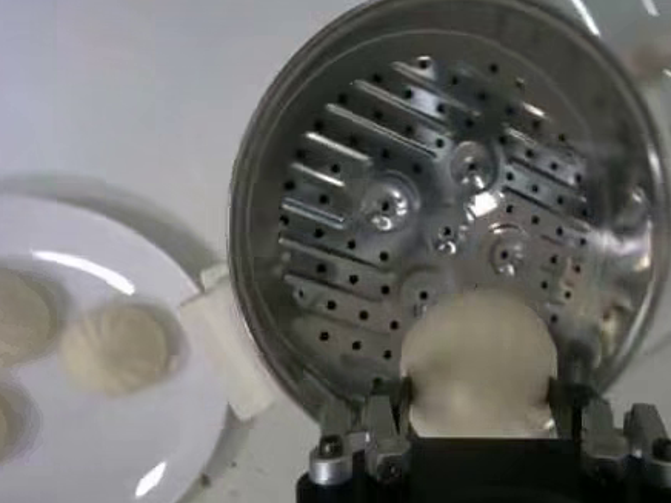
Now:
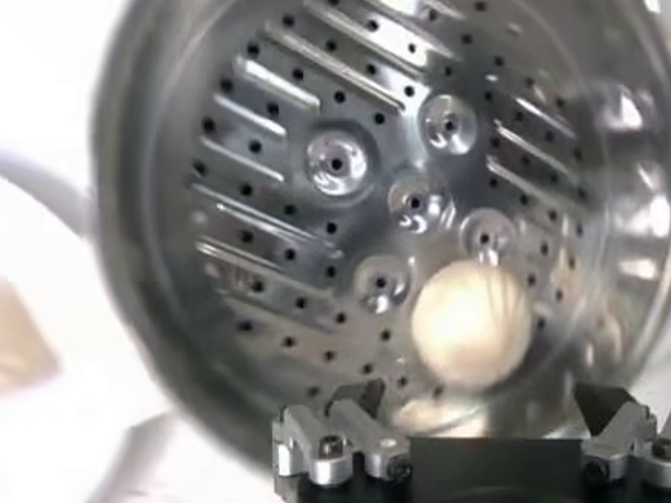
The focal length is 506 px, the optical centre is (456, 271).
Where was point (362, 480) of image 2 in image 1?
on the gripper
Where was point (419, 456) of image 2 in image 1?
on the gripper
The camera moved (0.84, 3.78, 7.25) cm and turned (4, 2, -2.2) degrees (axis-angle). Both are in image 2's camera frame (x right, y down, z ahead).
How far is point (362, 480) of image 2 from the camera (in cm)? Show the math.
In image 1: it moves with the camera, so can't triangulate
Estimated depth ≈ 14.3 cm
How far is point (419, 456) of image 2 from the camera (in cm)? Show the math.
In image 1: it moves with the camera, so can't triangulate
Estimated depth ≈ 15.6 cm
